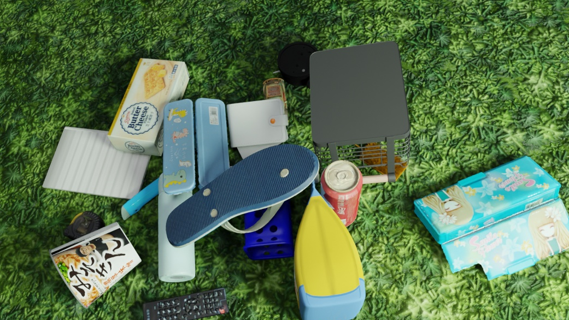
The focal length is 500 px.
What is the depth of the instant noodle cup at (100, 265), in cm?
90.1
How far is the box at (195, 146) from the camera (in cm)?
94.4
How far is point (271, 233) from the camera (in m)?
0.858
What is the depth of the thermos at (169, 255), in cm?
93.0
